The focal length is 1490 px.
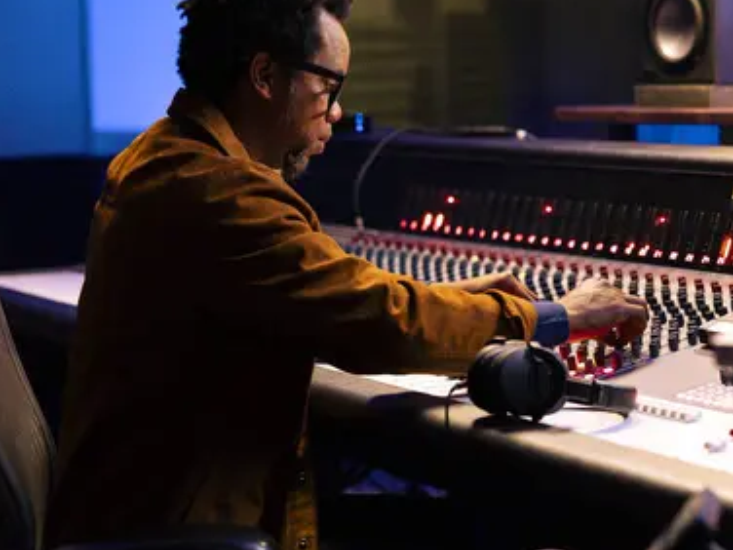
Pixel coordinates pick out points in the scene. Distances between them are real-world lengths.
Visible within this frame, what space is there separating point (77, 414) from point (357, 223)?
3.81 ft

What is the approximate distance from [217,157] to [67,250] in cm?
221

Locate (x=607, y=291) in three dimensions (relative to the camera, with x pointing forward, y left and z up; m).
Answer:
(1.98, -0.32, -0.02)

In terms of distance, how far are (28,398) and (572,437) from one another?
784 millimetres

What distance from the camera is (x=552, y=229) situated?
2.59m

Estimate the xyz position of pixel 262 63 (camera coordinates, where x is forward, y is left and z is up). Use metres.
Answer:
(2.01, 0.14, 0.28)

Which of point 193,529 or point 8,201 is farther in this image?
point 8,201

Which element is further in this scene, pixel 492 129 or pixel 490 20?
pixel 490 20

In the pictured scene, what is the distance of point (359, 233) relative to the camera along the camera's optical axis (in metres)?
2.94

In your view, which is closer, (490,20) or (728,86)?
(728,86)

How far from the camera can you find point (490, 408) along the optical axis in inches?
68.6

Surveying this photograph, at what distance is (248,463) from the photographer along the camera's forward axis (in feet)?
6.21

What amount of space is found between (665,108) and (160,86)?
60.5 inches

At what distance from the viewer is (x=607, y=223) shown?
8.20 ft

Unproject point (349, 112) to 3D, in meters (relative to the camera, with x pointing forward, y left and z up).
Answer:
(3.63, 0.04, 0.40)

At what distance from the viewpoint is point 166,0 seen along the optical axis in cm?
399

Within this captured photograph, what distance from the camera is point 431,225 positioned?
2833mm

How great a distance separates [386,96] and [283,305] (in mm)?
2052

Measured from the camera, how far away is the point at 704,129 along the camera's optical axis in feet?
10.5

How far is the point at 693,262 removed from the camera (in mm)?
2320

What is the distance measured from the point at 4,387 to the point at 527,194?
3.55 ft

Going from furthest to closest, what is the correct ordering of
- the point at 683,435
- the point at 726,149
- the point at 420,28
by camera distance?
the point at 420,28
the point at 726,149
the point at 683,435

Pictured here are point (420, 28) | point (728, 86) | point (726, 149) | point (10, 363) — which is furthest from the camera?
point (420, 28)
